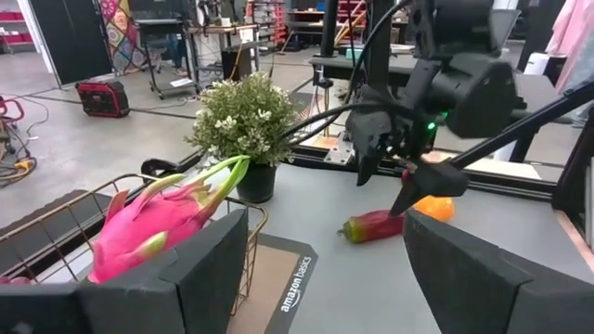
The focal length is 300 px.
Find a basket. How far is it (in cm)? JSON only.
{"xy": [62, 268], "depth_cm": 39.8}
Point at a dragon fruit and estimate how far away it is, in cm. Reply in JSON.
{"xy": [147, 226], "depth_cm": 27.2}
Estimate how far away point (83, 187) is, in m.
2.108
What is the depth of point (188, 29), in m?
3.810
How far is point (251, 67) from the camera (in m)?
4.457
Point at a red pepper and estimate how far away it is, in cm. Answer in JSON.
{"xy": [376, 225], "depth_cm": 45.0}
